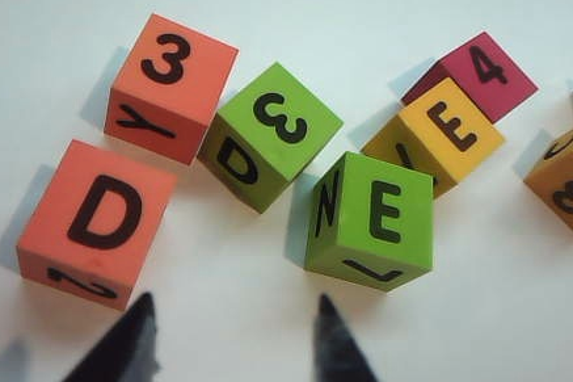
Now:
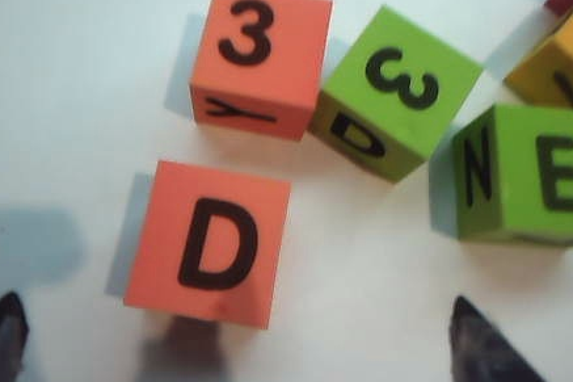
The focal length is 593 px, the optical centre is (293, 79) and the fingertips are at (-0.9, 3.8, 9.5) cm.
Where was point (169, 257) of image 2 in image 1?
[64, 216]
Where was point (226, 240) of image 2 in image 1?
[115, 211]
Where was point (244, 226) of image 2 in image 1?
[132, 203]
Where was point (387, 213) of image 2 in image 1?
[250, 235]
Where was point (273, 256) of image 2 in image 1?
[150, 232]
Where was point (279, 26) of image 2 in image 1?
[193, 59]
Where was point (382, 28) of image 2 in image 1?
[272, 77]
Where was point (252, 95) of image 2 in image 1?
[161, 105]
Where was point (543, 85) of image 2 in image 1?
[387, 152]
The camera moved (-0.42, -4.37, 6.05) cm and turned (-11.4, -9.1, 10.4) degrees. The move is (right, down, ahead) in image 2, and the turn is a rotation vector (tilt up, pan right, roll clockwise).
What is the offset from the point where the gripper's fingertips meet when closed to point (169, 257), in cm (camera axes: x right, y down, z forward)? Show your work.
Match in image 1: (64, 216)
Lens distortion: small
Without the rotation = (64, 216) rotated by (11.4, 9.1, -10.4) degrees = (187, 121)
Disparity in y = 121 - 257 = -136 px
Pixels from centre = 121 - 79 = 42 px
Depth = (focal length * move down - pixels from centre * move ahead) / disparity = (593 * (-4.37) - 42 * 6.05) / (-136) = (-2591.41 - 254.1) / (-136) = -2845.51 / (-136) = 20.9 cm
Right of the camera = (x - centre x) * depth / focal length = (169 - 293) * 20.9 / 593 = -4.4 cm
Down from the camera = (y - centre y) * depth / focal length = (257 - 79) * 20.9 / 593 = 6.3 cm
From the fingertips = (right, down, depth) - fingertips = (-4.4, 6.3, 20.9) - (-0.9, 3.8, 9.5) = (-3.5, 2.5, 11.4) cm
Is that point where the fingertips would close? no
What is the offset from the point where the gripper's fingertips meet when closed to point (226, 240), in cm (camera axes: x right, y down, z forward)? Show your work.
Match in image 1: (115, 211)
Lens distortion: small
Without the rotation = (115, 211) rotated by (11.4, 9.1, -10.4) degrees = (232, 109)
Disparity in y = 109 - 240 = -131 px
Pixels from centre = 109 - 79 = 30 px
Depth = (focal length * move down - pixels from centre * move ahead) / disparity = (593 * (-4.37) - 30 * 6.05) / (-131) = (-2591.41 - 181.5) / (-131) = -2772.91 / (-131) = 21.2 cm
Right of the camera = (x - centre x) * depth / focal length = (226 - 293) * 21.2 / 593 = -2.4 cm
Down from the camera = (y - centre y) * depth / focal length = (240 - 79) * 21.2 / 593 = 5.8 cm
From the fingertips = (right, down, depth) - fingertips = (-2.4, 5.8, 21.2) - (-0.9, 3.8, 9.5) = (-1.5, 2.0, 11.7) cm
Is that point where the fingertips would close? no
